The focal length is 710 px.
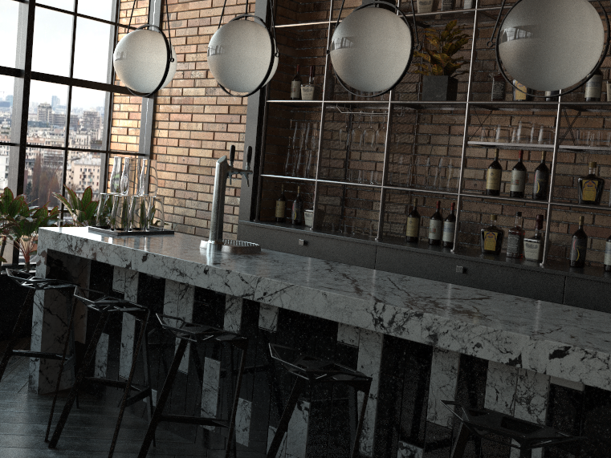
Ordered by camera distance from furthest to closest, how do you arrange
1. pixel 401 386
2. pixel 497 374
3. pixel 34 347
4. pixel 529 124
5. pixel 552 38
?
pixel 529 124, pixel 34 347, pixel 401 386, pixel 497 374, pixel 552 38

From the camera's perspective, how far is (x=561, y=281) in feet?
12.9

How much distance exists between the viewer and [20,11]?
17.1 ft

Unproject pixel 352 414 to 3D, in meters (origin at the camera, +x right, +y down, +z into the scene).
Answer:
(0.16, 0.64, 2.51)

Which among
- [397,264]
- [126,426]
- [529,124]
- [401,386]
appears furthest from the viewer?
[397,264]

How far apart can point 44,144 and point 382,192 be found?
8.82 feet

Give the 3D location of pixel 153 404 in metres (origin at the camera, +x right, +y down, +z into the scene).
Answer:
(-0.76, 0.87, 3.56)

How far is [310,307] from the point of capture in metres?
2.67

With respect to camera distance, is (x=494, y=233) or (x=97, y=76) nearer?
(x=494, y=233)

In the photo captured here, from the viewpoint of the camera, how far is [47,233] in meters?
3.78

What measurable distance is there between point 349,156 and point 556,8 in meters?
3.16

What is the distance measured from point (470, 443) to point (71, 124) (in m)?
4.30

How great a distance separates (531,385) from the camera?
236cm

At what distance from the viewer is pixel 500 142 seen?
4.32 meters

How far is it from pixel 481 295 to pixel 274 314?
0.86 metres

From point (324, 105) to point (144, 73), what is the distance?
173cm

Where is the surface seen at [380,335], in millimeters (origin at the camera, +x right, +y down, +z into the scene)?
(282, 403, 2724)

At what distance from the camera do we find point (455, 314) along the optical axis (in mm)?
2403

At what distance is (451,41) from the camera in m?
4.58

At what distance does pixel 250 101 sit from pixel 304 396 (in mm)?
3053

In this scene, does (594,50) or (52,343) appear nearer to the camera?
(594,50)

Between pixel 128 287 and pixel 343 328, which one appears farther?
pixel 128 287

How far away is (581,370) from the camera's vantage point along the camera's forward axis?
2058 mm
